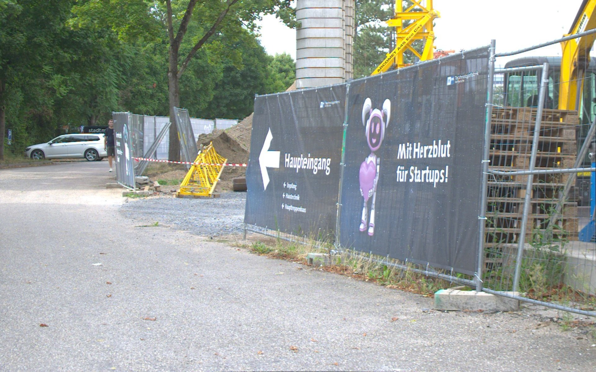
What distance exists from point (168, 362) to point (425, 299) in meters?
2.96

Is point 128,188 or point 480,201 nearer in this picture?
point 480,201

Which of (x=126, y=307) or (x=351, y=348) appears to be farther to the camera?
(x=126, y=307)

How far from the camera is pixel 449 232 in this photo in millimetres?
8732

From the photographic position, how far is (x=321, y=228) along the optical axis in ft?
39.7

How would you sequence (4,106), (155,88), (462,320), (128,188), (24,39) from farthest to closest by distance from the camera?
1. (155,88)
2. (4,106)
3. (24,39)
4. (128,188)
5. (462,320)

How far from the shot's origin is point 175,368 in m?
6.68

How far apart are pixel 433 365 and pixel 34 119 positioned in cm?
5578

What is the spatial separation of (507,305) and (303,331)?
1574mm

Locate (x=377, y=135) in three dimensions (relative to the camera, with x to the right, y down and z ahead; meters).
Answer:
(0.81, -0.46, 10.58)

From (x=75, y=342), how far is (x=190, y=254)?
5736 mm

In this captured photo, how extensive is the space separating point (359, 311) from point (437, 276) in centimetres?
81

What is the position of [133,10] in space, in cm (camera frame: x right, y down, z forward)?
(-491, -517, 3212)

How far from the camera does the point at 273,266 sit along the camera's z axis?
39.2ft

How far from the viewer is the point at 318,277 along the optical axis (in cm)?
1078

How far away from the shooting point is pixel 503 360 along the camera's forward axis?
6.67 meters

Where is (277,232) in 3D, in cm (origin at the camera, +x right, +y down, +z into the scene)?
(-25, 64, 1367)

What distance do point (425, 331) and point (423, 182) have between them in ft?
6.33

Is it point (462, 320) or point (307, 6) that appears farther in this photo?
point (307, 6)

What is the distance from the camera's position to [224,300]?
9.33 meters

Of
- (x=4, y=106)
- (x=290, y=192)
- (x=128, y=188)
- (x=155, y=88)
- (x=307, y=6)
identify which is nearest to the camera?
(x=290, y=192)

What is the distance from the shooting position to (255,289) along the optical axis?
33.0 ft

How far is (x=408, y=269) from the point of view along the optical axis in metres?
9.61
